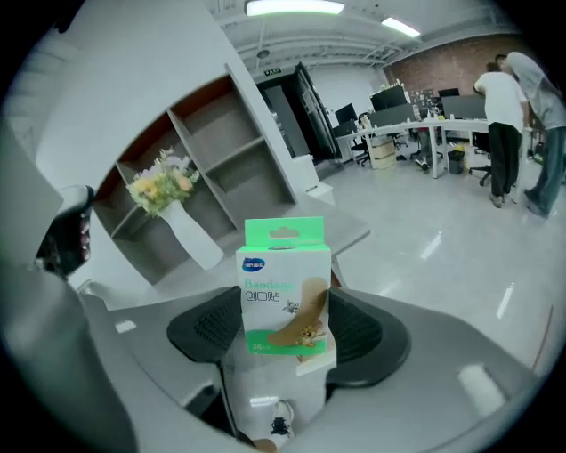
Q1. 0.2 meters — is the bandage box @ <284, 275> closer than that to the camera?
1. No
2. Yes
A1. 2

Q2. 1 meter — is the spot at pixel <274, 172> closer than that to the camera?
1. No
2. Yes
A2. 2

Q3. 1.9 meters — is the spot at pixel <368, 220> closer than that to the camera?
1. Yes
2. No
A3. 1

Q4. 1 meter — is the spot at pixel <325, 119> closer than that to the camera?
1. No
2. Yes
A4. 1

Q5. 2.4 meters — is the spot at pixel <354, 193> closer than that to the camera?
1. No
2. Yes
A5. 2

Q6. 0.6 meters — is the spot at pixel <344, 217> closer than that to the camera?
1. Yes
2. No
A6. 1

